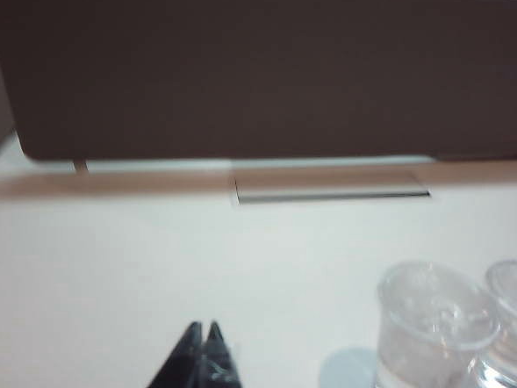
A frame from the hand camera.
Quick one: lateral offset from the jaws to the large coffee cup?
6.3 inches right.
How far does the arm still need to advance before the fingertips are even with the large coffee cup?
6.4 inches.
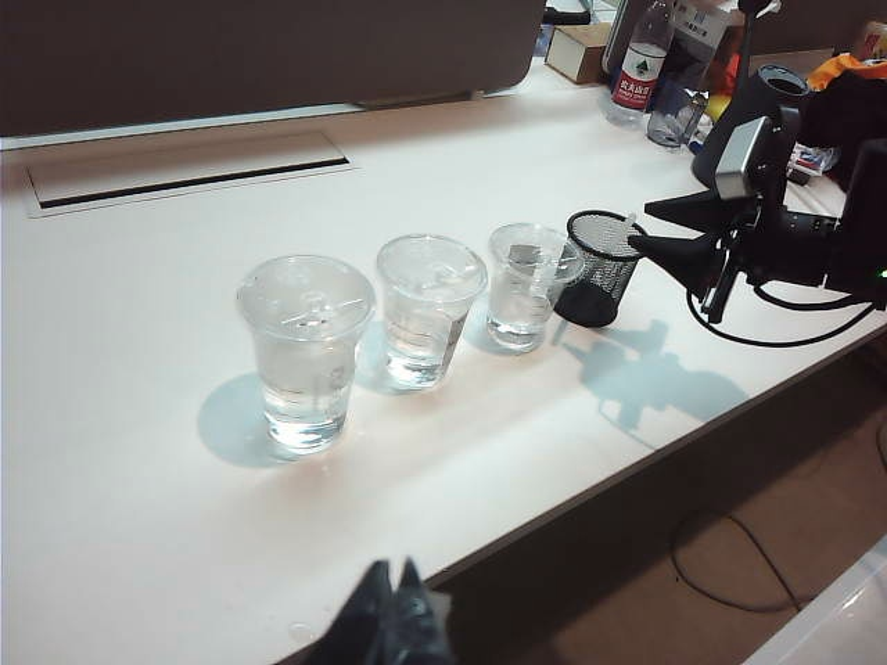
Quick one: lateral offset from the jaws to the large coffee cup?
3.7 inches left.
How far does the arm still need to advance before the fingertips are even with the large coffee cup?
11.8 inches.
